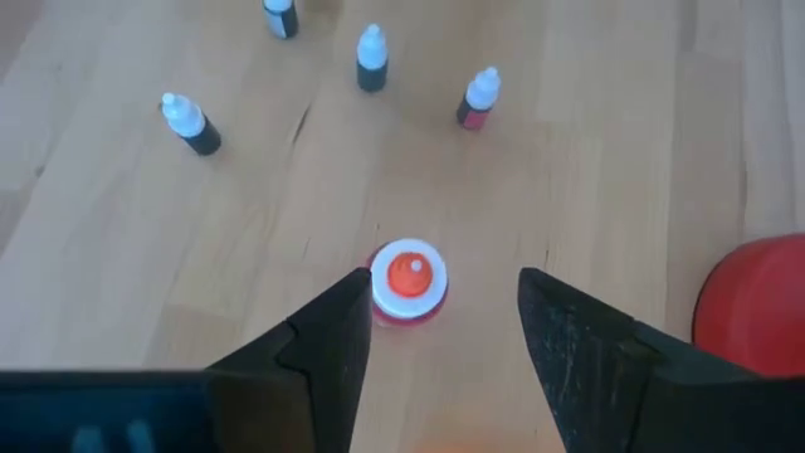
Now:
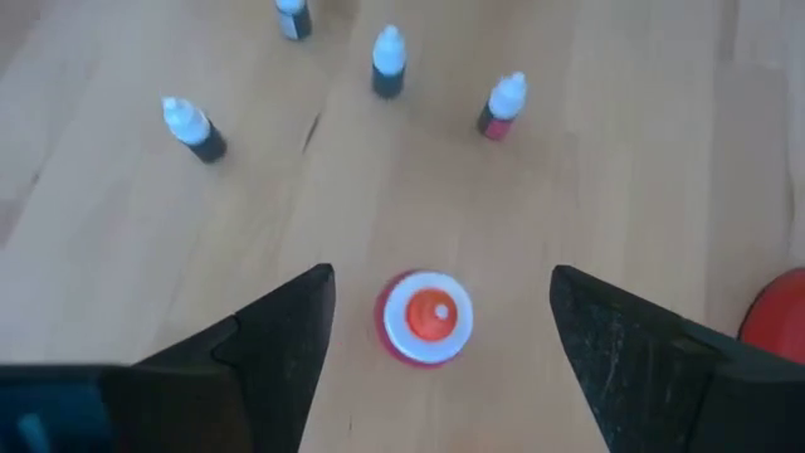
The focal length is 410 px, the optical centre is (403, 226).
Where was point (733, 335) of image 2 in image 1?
[691, 305]
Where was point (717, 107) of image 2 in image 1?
[678, 97]
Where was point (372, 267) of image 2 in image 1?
[360, 250]
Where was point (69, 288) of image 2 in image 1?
[75, 275]
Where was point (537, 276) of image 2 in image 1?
[513, 255]
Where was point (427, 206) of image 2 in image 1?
[410, 193]
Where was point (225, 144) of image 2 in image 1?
[220, 136]
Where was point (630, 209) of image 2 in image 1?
[598, 192]
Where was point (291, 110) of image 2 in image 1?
[280, 104]
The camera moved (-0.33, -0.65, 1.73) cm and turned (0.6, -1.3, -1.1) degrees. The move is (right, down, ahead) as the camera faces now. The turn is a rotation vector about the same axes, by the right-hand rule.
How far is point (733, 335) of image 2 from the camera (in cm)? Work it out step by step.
Match in image 1: (691, 305)
Lens distortion: small
Corrected for the turn = (691, 305) rotated by (-0.6, 1.3, 1.1) degrees = (704, 317)
Parallax in x = 704 - 733 = -29 px
Pixels from centre = 704 - 403 = 301 px
Depth = (focal length * move right - pixels from centre * move ahead) / parallax = (410 * (-0.33) - 301 * 1.73) / (-29) = (-135.3 - 520.73) / (-29) = -656.03 / (-29) = 22.6 cm
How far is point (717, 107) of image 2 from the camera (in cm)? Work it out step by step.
Match in image 1: (678, 97)
Lens distortion: small
Corrected for the turn = (678, 97) rotated by (-0.6, 1.3, 1.1) degrees = (693, 105)
Parallax in x = 693 - 717 = -24 px
Pixels from centre = 693 - 403 = 290 px
Depth = (focal length * move right - pixels from centre * move ahead) / parallax = (410 * (-0.33) - 290 * 1.73) / (-24) = (-135.3 - 501.7) / (-24) = -637 / (-24) = 26.5 cm
